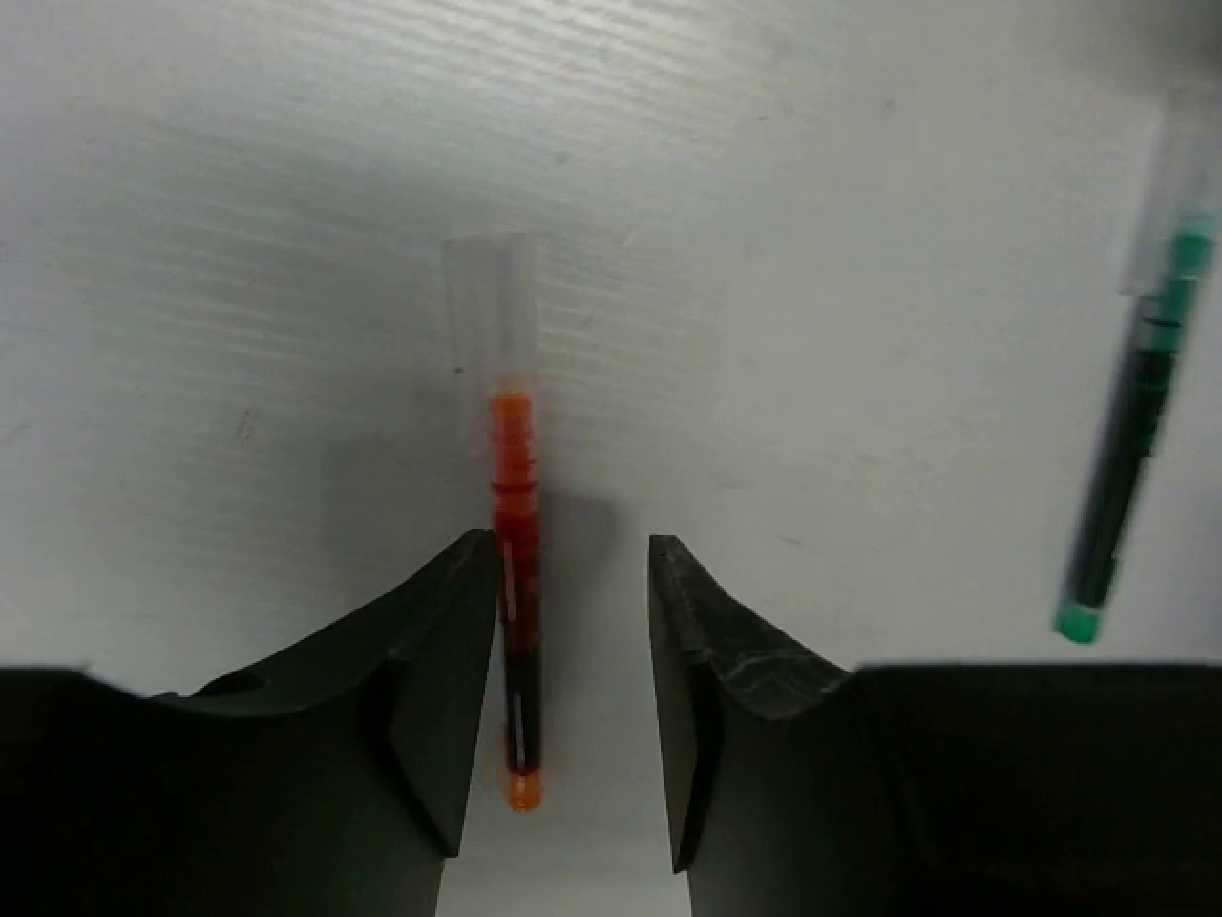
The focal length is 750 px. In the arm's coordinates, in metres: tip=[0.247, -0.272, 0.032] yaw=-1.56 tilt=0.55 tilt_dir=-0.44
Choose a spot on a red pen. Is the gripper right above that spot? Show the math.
Red pen: pixel (512, 554)
Going straight down, the gripper lands at: (551, 511)
Gap right in the image: about -0.010 m
Gap up in the image: about -0.006 m
Image right, in the arm's axes = (cos(yaw), sin(yaw)) = (cos(-1.56), sin(-1.56)) = (0.011, -1.000)
Image up, in the arm's axes = (-sin(yaw), cos(yaw)) = (1.000, 0.011)
Move = gap right * image right + gap up * image up = -0.010 * (0.011, -1.000) + (-0.006) * (1.000, 0.011) = (-0.006, 0.010) m
Target = tip + move = (0.247, -0.272) + (-0.006, 0.010) = (0.241, -0.262) m
Distance to move = sqrt((-0.006)^2 + 0.010^2) = 0.012 m
Lined up (within 0.02 m)? 0.012 < 0.02, so yes
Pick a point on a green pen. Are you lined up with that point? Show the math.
Green pen: pixel (1131, 461)
Going straight down, the gripper lands at: (551, 511)
Gap right in the image: about 0.145 m
Gap up in the image: about 0.002 m
Image right, in the arm's axes = (cos(yaw), sin(yaw)) = (cos(-1.56), sin(-1.56)) = (0.011, -1.000)
Image up, in the arm's axes = (-sin(yaw), cos(yaw)) = (1.000, 0.011)
Move = gap right * image right + gap up * image up = 0.145 * (0.011, -1.000) + 0.002 * (1.000, 0.011) = (0.004, -0.145) m
Target = tip + move = (0.247, -0.272) + (0.004, -0.145) = (0.251, -0.417) m
Distance to move = sqrt(0.004^2 + (-0.145)^2) = 0.145 m
Lined up (within 0.02 m)? 0.145 >= 0.02, so no
